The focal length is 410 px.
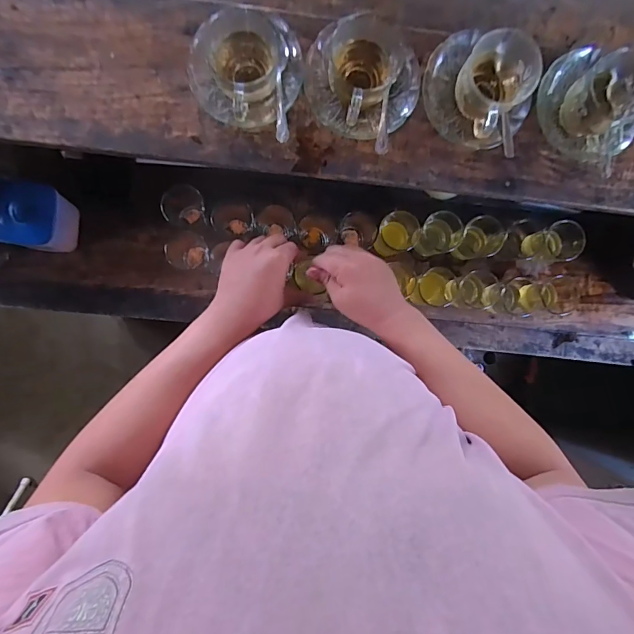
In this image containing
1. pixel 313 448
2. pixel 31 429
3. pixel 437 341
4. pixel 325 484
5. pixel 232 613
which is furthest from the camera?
pixel 31 429

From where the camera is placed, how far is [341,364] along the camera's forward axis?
0.381 meters

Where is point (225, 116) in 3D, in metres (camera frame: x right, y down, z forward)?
(-0.115, -0.249, 0.510)

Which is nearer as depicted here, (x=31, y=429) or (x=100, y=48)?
(x=100, y=48)

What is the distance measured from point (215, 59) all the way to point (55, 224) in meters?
0.311

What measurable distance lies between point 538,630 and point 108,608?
0.678 feet

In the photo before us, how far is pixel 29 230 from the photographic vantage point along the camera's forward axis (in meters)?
0.548

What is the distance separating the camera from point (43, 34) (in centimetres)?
50.1

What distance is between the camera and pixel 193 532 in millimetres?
219

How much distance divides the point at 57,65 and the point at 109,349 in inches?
41.47

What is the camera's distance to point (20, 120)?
0.504 meters

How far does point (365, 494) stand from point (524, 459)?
246 mm

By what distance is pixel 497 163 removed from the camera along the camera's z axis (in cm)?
53.8

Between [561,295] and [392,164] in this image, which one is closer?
[392,164]

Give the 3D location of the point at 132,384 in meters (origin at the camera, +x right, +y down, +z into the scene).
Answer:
(-0.208, 0.076, 0.450)

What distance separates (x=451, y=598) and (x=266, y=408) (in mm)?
176

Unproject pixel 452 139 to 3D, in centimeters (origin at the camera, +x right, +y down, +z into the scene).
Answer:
(17.3, -22.7, 53.0)

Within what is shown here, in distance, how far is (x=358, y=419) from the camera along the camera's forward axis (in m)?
0.316

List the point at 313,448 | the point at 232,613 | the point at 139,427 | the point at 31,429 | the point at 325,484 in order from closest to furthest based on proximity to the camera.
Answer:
1. the point at 232,613
2. the point at 325,484
3. the point at 313,448
4. the point at 139,427
5. the point at 31,429

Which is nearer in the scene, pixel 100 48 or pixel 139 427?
pixel 139 427

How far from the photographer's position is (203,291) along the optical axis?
2.120 feet

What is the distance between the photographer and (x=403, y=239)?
65.5 cm

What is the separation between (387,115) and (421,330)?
0.274 meters
